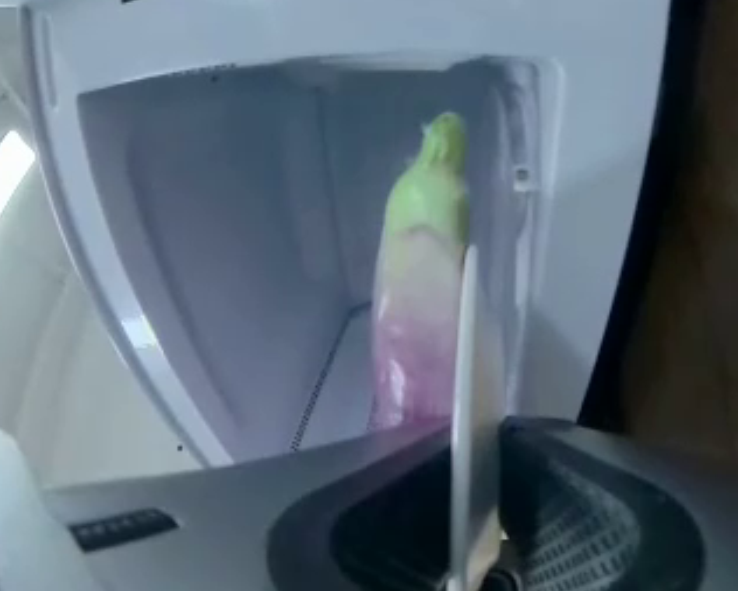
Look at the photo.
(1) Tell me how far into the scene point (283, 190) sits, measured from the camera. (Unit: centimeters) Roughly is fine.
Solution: 29 centimeters
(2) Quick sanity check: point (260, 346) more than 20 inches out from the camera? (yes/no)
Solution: no
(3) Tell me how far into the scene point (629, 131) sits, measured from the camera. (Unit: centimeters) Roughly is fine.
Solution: 7 centimeters
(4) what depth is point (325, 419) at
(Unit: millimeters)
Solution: 325 millimeters
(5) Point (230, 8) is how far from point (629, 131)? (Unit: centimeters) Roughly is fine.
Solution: 12 centimeters
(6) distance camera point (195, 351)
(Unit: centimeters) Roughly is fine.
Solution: 20 centimeters
